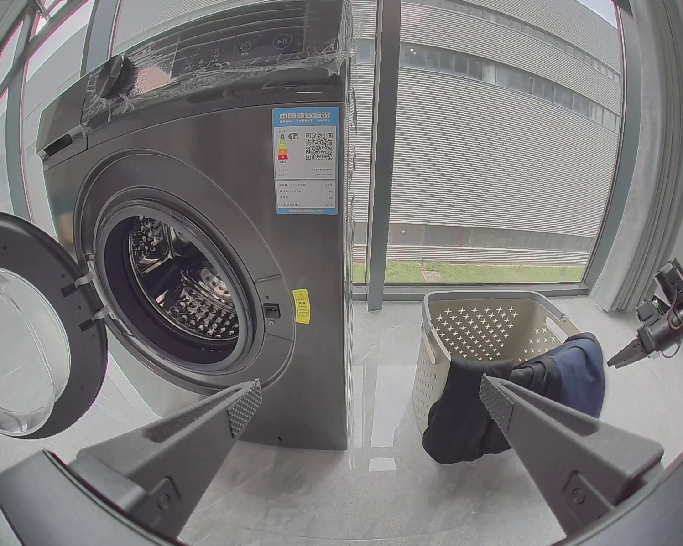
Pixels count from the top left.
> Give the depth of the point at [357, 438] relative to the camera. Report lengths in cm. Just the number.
56.1
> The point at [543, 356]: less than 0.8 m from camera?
yep
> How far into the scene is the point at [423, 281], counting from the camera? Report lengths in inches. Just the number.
45.2
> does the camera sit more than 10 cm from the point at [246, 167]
yep
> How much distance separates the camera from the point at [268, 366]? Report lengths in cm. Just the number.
37.4
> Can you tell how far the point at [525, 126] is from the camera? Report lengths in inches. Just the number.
29.1
